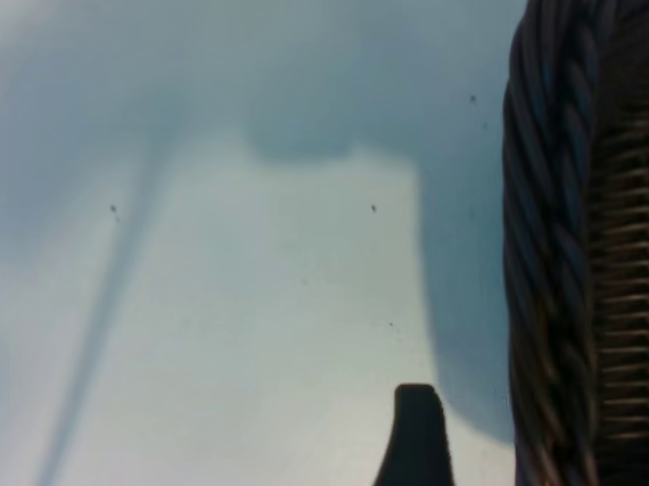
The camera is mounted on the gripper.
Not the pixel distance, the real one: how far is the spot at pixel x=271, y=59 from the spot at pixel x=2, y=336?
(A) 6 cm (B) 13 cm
(B)
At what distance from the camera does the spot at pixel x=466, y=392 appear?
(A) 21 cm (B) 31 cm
(A)
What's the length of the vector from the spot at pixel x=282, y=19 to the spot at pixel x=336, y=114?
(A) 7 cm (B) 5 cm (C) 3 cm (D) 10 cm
(C)
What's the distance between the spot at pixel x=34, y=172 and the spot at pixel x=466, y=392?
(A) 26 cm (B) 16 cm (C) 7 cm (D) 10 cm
(B)
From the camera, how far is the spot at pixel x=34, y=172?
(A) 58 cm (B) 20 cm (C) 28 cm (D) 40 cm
(B)
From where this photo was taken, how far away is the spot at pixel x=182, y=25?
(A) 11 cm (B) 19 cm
(B)
